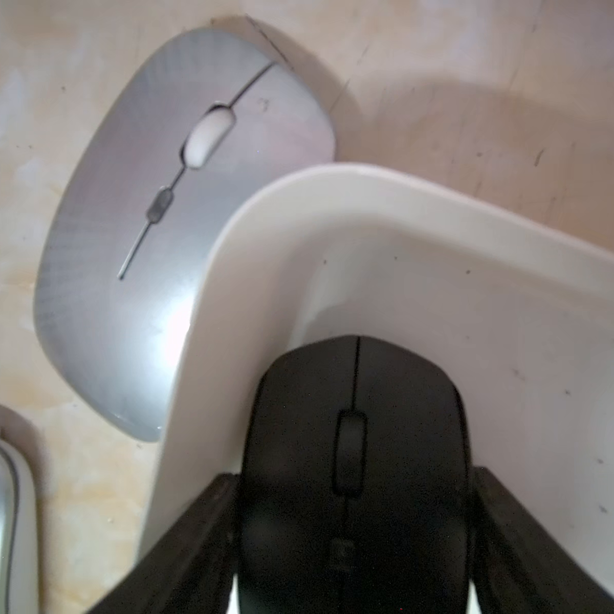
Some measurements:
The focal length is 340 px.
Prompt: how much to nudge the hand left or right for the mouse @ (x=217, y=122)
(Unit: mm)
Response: 32 left

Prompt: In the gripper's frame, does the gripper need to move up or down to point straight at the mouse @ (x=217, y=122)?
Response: up

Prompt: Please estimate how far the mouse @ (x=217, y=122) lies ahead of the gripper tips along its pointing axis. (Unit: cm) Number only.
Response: 3

